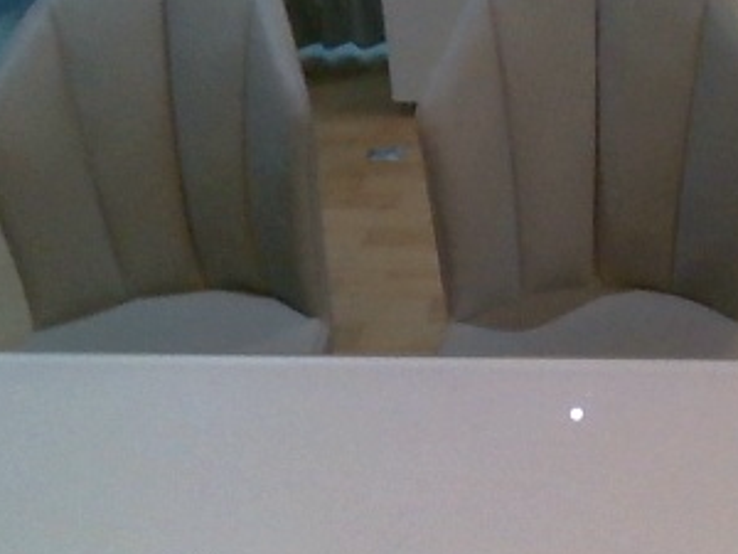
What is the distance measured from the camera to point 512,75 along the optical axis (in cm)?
119.5

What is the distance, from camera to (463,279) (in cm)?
127.7

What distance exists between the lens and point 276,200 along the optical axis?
129.0 centimetres

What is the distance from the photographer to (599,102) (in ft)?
3.96

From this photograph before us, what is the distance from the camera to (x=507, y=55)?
3.904ft

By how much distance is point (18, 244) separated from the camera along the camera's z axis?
4.320ft
